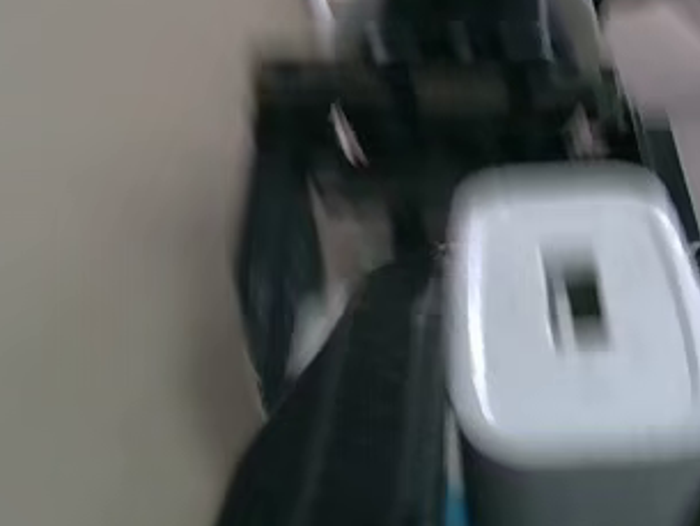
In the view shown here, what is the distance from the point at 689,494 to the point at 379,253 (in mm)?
150

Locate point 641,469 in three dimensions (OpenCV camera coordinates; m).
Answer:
(0.023, 0.016, 0.070)

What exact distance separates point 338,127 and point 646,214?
115mm

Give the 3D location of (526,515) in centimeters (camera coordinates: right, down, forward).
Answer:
(1.5, 2.1, 7.4)

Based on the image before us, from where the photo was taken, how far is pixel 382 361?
76mm

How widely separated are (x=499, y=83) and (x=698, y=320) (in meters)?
0.115

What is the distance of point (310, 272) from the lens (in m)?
0.181

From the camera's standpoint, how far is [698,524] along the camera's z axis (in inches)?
2.90

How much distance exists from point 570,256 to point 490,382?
1.7cm

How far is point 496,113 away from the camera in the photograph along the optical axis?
0.615 ft

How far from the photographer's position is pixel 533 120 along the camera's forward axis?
189 millimetres

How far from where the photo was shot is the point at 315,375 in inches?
3.02

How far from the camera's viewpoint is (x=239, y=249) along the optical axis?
17.9 cm

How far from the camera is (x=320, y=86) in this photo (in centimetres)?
19.3

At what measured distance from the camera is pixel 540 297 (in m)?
0.081

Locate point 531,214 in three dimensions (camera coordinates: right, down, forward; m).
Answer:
(0.018, -0.005, 0.089)
